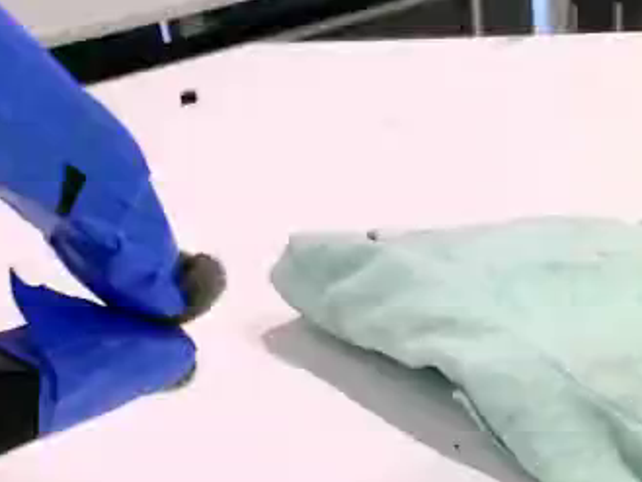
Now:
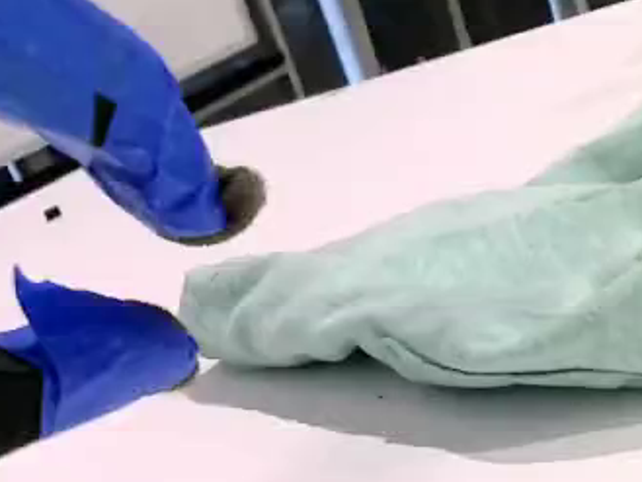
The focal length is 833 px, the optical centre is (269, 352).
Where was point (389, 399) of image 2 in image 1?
[460, 418]
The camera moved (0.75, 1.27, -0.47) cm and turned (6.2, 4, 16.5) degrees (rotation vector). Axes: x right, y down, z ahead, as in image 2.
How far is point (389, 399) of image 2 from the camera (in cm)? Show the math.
In image 1: (460, 418)
Lens distortion: small
Corrected for the turn = (460, 418) rotated by (-6.2, -4, -16.5) degrees = (426, 458)
Parallax in y = 458 - 399 = 59 px
Pixels from centre = 458 - 352 = 106 px
Depth = (focal length * move down - pixels from centre * move ahead) / parallax = (833 * 1.27 - 106 * (-0.47)) / 59 = (1057.91 - (-49.82)) / 59 = 1107.73 / 59 = 18.8 cm
